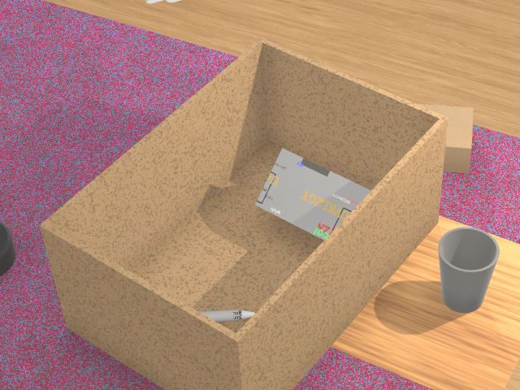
Query: Which is closer to the camera if you compare point (279,352) and point (230,115)?
Result: point (279,352)
Query: From where the camera sits, does point (353,64) lie nearer than the cup at (466,256)?
Result: no
Query: I need to know: is the box at (309,195) over 3.2 m from the camera?
Result: no
Query: Length of the straight line joining the cup at (466,256) and the box at (309,195), in m? No need to be exact.
Result: 0.2 m
Query: What is the distance between the camera and point (187,167), in m? No need to be exact.
Result: 1.3 m
Query: Of point (3,153) and point (455,288), which is a longer way from the camera?
Result: point (3,153)
